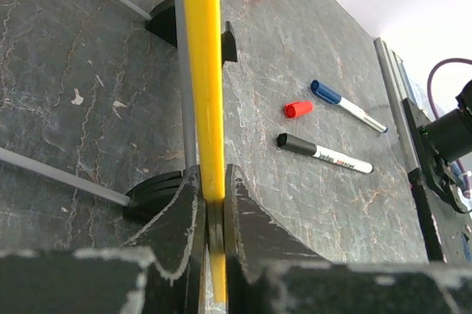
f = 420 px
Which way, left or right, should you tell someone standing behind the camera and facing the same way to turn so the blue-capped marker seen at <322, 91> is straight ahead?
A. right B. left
A. right
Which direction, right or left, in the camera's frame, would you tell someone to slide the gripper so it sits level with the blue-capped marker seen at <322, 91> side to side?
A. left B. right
B. right
